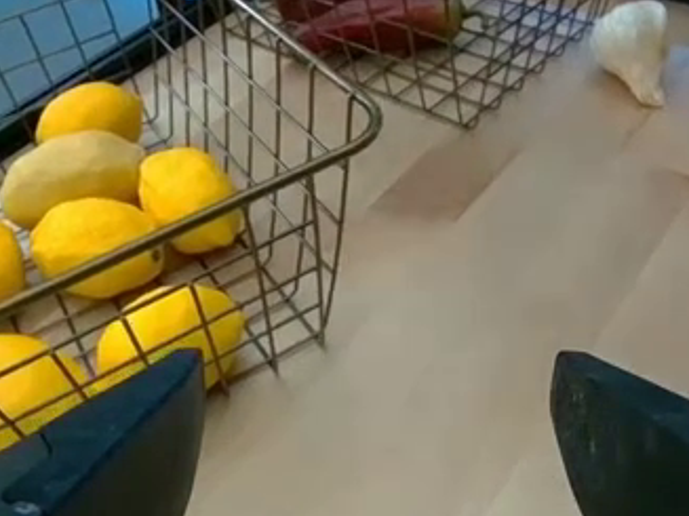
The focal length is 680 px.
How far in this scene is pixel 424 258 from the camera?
0.362m

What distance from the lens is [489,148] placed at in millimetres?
420

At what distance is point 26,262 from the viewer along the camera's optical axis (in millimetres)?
378

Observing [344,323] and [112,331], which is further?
[344,323]

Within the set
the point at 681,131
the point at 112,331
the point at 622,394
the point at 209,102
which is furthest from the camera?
the point at 209,102

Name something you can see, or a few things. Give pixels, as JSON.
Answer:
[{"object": "lemon basket", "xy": [256, 28]}]

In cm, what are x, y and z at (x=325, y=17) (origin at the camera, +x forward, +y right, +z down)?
(49.8, -1.5, -17.4)

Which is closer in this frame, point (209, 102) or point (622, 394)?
point (622, 394)

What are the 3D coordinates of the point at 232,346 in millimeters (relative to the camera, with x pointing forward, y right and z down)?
(300, -50, 39)

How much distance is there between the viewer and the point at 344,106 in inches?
18.31

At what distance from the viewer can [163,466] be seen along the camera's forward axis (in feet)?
0.279

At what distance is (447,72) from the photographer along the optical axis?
0.481 m

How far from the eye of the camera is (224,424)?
11.87 inches

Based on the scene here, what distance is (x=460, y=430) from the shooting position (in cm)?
29.1

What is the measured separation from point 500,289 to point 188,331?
16.0 cm

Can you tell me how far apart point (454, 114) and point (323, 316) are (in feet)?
0.605

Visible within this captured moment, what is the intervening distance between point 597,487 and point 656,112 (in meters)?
0.391
